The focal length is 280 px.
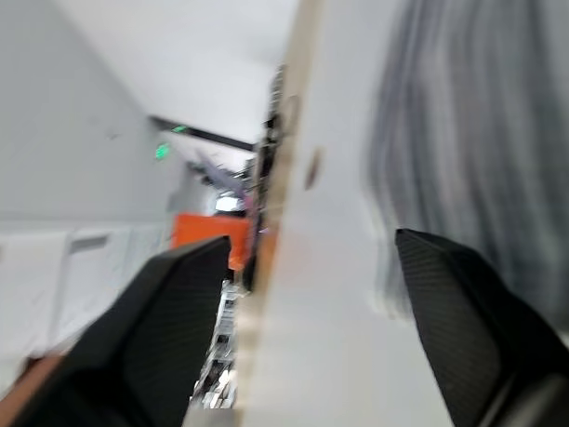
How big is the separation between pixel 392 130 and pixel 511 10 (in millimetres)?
78

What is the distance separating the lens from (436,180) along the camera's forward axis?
0.440ft

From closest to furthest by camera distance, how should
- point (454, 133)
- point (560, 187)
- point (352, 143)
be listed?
1. point (560, 187)
2. point (454, 133)
3. point (352, 143)

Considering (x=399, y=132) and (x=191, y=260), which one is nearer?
(x=191, y=260)

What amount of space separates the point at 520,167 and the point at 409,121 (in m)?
0.077

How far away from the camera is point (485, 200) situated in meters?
0.108

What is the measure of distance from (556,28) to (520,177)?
5.3 centimetres

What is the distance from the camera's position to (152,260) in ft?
0.230

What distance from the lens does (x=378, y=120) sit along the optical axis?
0.203 m

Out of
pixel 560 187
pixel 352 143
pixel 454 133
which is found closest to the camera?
pixel 560 187

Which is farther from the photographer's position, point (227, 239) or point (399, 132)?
point (399, 132)

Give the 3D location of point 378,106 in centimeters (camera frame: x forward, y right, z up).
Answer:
(20.8, 6.9, 7.7)

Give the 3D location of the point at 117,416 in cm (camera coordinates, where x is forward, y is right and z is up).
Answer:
(5.2, -3.2, -3.8)

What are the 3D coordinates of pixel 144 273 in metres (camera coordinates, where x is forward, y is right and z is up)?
(0.066, -0.033, -0.014)

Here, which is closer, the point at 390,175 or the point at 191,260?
the point at 191,260

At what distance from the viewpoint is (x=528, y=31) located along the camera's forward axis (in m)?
0.104

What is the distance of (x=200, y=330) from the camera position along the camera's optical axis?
0.249ft

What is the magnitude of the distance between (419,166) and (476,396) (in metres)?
0.117

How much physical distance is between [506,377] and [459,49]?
0.479 feet

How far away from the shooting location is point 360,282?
18.9cm

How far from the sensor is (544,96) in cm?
9.6

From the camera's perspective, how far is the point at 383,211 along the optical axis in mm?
175

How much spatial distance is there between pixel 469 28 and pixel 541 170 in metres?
0.081
